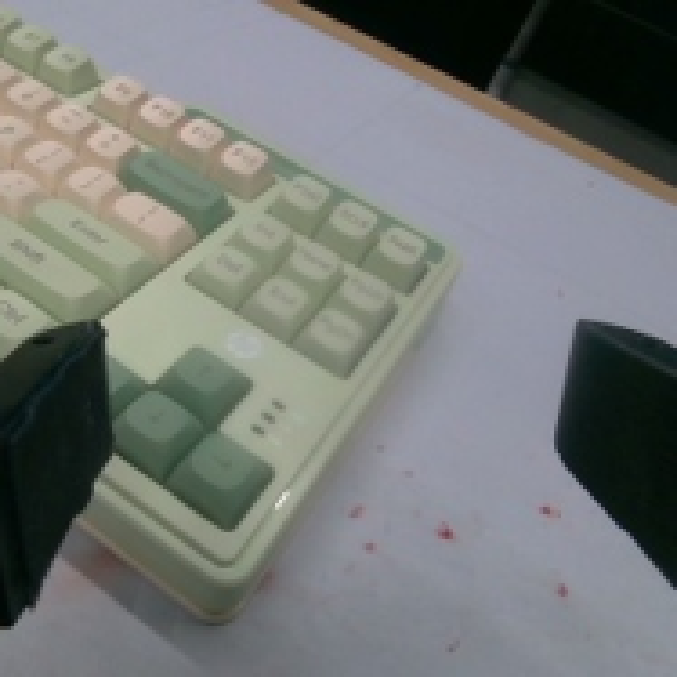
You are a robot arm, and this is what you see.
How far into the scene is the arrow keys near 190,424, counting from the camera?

148 mm

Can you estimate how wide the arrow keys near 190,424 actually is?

17 mm

